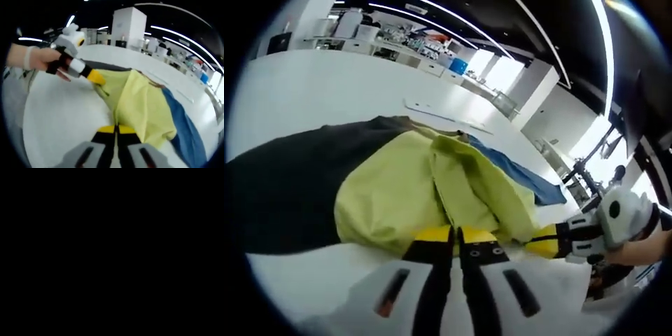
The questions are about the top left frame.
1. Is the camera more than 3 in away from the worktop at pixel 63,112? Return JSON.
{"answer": true}
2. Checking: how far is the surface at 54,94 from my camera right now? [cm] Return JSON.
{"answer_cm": 17}
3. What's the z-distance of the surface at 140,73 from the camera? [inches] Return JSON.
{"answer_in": 12}
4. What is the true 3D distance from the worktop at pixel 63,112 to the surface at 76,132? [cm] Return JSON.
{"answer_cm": 6}
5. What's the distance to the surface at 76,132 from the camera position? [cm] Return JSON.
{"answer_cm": 10}
